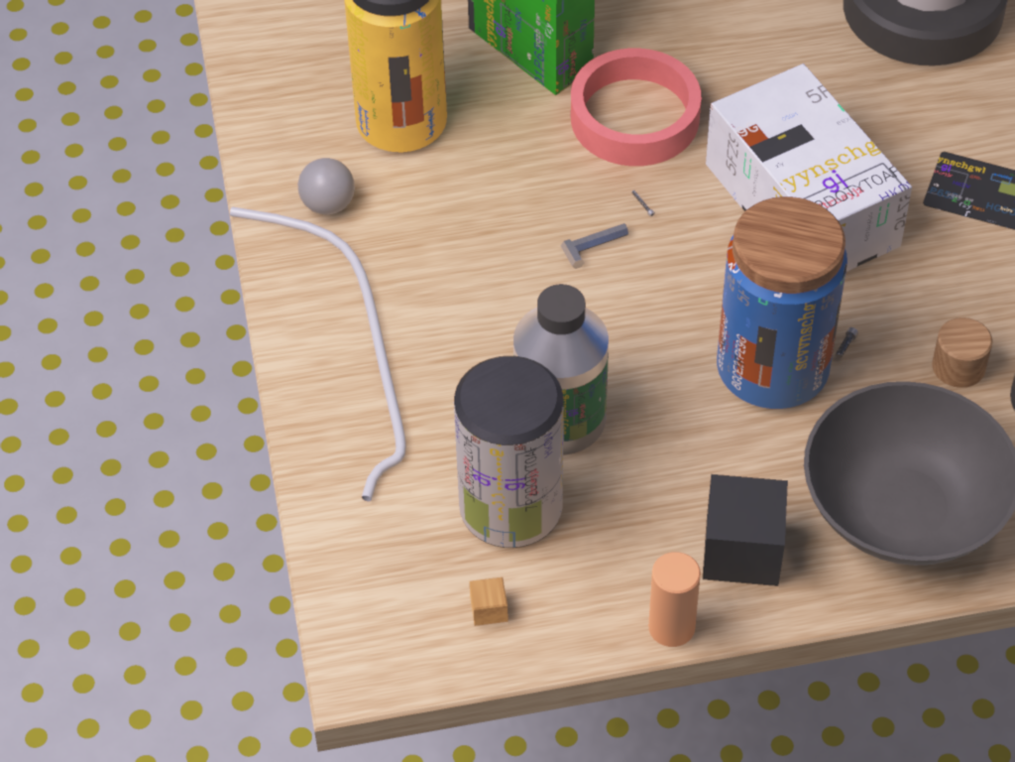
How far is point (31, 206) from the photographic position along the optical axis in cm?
247.7

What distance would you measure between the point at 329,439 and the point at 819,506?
0.324 m

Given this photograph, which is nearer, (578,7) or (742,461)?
(742,461)

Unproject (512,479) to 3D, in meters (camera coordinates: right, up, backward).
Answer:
(0.003, -0.060, -1.431)

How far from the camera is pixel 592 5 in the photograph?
1687mm

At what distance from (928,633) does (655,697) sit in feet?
2.206

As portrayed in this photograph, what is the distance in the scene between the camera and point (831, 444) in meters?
1.512

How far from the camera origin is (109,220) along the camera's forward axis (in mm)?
2465

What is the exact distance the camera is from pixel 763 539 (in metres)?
1.443

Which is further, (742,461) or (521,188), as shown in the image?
(521,188)

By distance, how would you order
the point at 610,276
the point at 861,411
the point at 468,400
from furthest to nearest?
the point at 610,276
the point at 861,411
the point at 468,400

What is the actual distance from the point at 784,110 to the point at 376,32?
286mm

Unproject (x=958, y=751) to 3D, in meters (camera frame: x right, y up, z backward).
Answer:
(0.398, -0.327, -2.089)

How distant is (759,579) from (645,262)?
0.268 meters

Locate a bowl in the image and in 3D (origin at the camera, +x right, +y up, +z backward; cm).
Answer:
[911, 472], at (26.0, -5.9, -152.3)

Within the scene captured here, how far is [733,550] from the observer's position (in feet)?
4.761

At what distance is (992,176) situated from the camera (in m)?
1.676

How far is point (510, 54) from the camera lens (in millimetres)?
1743

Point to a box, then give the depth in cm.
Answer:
[808, 160], 160.3 cm
